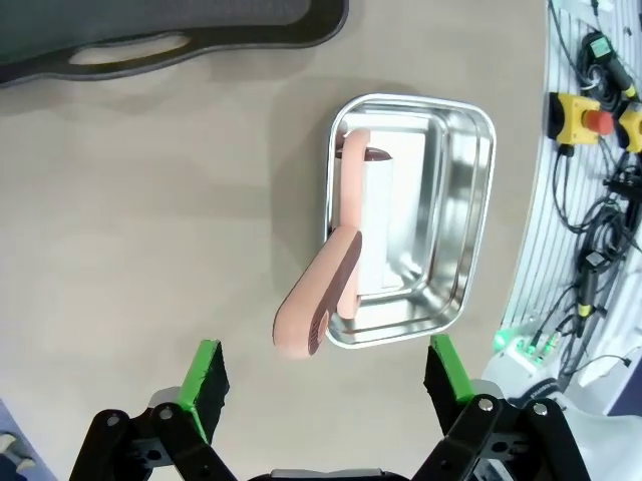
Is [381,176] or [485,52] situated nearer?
[381,176]

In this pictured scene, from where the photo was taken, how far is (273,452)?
0.39 m

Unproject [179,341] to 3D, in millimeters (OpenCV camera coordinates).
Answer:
(-123, 83, 295)

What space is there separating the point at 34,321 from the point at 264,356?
21.9 centimetres

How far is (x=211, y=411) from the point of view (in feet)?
0.36

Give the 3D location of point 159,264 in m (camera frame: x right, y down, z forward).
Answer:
(-0.124, 0.014, 0.265)

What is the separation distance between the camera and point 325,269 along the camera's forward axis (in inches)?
6.97

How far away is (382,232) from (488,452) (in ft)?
0.60

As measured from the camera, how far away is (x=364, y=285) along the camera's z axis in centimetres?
26.7

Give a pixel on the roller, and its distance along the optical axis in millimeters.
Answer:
(340, 263), 188 millimeters

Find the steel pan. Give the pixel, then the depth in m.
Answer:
(478, 191), 0.258 m

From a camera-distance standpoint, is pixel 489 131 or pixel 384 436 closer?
pixel 489 131

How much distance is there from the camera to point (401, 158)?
0.933 feet

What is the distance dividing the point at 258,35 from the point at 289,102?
0.180 feet

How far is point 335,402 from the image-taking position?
377 mm

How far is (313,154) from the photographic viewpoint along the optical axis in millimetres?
265

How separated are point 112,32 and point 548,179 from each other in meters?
0.62

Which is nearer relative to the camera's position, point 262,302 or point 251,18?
point 251,18

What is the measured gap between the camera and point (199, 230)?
26.4 cm
